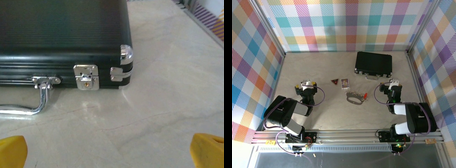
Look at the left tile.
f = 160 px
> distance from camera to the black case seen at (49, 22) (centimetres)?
21.4
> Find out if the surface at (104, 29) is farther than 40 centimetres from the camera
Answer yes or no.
no
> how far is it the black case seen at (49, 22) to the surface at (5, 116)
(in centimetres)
13.0
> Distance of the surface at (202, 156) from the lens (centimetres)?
8.6
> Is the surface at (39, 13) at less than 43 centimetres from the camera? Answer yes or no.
yes
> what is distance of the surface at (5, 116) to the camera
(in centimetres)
19.2
